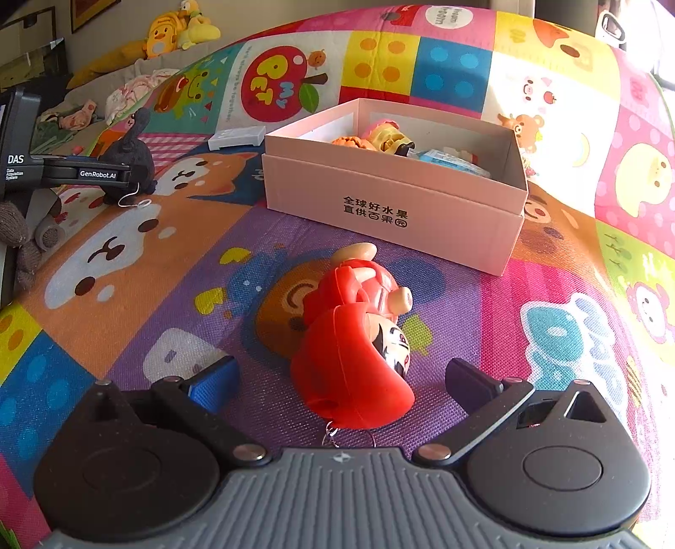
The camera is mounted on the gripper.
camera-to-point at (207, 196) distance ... 0.29m.
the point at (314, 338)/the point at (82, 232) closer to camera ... The point at (314, 338).
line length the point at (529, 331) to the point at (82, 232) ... 0.42m.
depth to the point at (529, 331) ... 0.17m.
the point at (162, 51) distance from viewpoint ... 1.00m.
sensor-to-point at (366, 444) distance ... 0.13m.
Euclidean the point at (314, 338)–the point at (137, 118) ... 0.32m.
